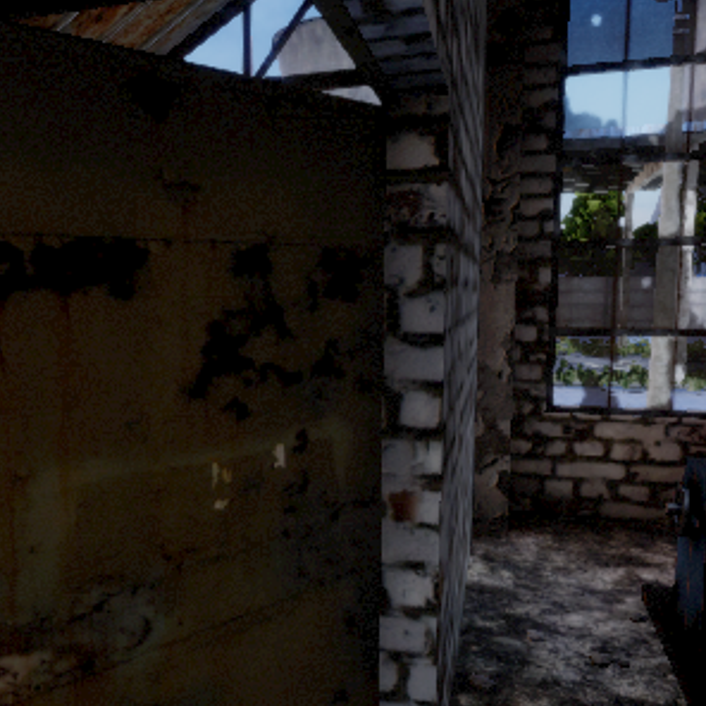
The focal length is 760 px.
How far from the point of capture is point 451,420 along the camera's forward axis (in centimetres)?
476

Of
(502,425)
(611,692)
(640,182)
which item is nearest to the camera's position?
(611,692)

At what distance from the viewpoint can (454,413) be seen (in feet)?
16.4

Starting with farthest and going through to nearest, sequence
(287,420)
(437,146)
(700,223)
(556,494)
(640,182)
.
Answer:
(700,223)
(640,182)
(556,494)
(437,146)
(287,420)

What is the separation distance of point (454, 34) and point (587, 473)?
7.16 m

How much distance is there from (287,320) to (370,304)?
0.58m

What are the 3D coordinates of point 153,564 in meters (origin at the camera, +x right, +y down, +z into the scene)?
(-0.80, 0.85, 2.93)

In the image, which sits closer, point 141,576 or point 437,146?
point 141,576

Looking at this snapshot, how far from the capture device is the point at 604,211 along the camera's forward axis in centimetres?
5560

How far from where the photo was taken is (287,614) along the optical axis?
353 cm

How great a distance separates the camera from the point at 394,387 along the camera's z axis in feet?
13.0

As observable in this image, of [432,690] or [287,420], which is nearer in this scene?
[287,420]

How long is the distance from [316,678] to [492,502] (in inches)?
237

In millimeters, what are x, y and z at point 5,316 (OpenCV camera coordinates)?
(-1162, -122, 2412)

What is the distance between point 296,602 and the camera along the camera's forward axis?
3.58 m

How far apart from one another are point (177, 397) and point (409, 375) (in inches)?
53.9

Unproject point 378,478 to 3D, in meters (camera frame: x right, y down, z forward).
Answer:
(0.11, 0.66, 3.99)

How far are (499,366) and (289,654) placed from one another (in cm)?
620

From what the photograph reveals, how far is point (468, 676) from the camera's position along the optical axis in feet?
19.7

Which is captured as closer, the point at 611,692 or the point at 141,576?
the point at 141,576

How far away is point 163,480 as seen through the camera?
9.66 feet

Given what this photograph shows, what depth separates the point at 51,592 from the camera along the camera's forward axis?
8.49 ft

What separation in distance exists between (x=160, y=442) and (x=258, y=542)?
742 mm
